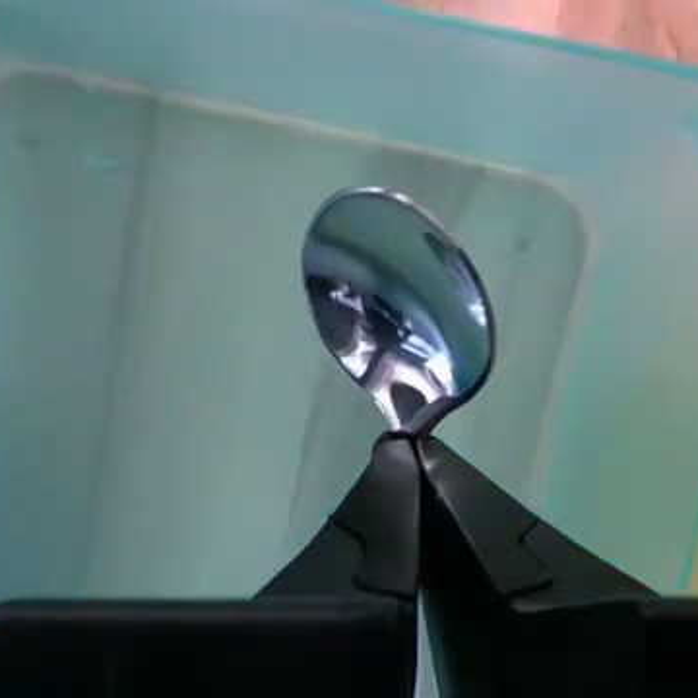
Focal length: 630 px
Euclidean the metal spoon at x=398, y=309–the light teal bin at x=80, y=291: 101 millimeters.
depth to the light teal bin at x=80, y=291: 168 millimeters.
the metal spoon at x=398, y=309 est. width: 29 millimeters.
